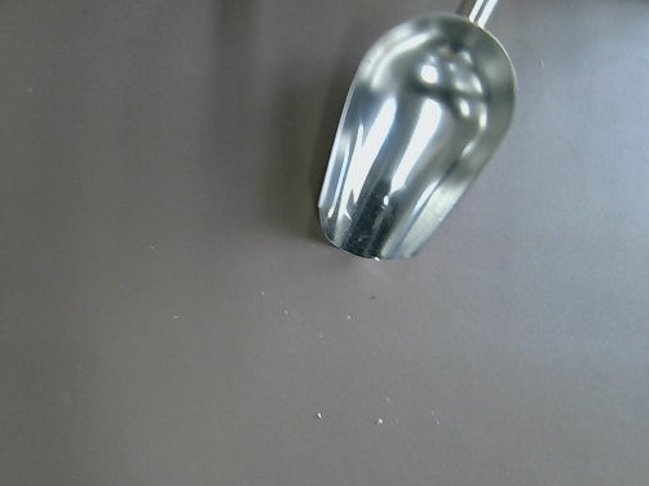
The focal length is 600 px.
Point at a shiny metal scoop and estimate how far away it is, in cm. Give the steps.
Pixel: (428, 109)
Edges: (355, 75), (507, 126)
Span in pixels = sqrt((507 - 355)^2 + (126 - 75)^2) = 160 px
Real span ≈ 9.8 cm
Distance from the camera = focal length * real span / span in pixels = 600 * 9.8 / 160 = 36.8 cm
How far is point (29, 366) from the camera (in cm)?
34.0
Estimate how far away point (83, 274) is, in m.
0.347
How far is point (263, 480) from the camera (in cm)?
35.9
